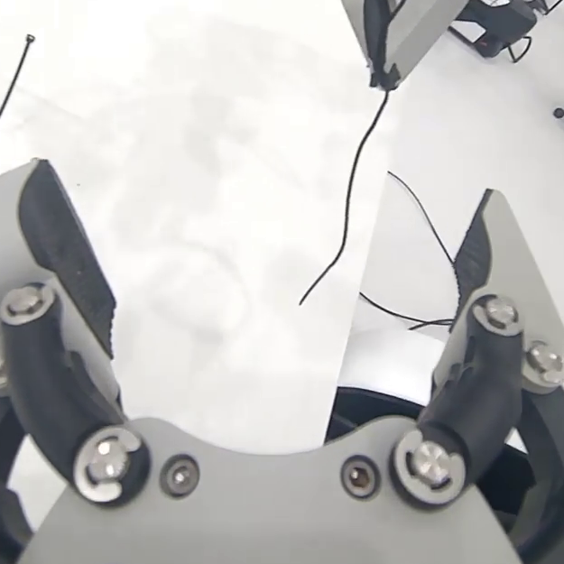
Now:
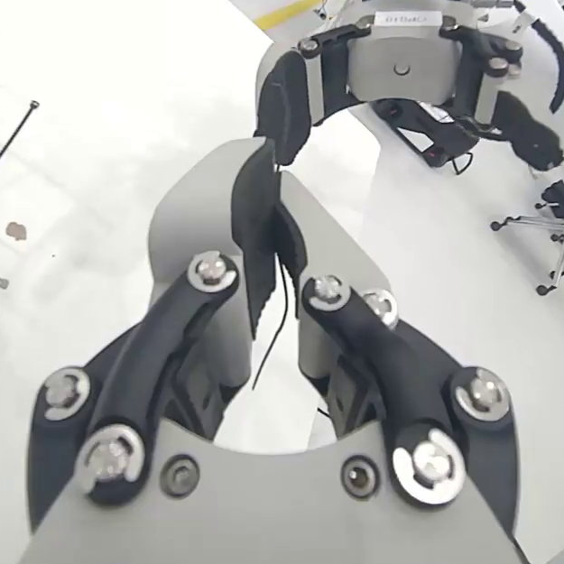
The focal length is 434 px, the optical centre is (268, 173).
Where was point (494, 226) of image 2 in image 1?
[557, 112]
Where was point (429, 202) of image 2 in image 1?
[484, 94]
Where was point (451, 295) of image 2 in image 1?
[513, 188]
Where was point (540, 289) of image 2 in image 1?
out of view
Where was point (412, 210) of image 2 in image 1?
[467, 105]
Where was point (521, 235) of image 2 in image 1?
out of view
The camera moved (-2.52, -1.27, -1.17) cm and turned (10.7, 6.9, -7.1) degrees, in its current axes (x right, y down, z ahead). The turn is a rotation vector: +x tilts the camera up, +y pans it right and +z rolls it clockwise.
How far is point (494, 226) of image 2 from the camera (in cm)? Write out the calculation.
In image 1: (557, 112)
Lens distortion: too large to triangulate
Depth by eye ≈ 274.4 cm
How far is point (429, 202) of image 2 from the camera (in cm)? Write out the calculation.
In image 1: (484, 94)
Lens distortion: small
With the camera's turn undone = (484, 94) rotated by (-10.7, -6.9, 7.1) degrees = (423, 200)
Parallax in x = 423 - 429 = -6 px, too small to triangulate
Depth by eye ≈ 247.0 cm
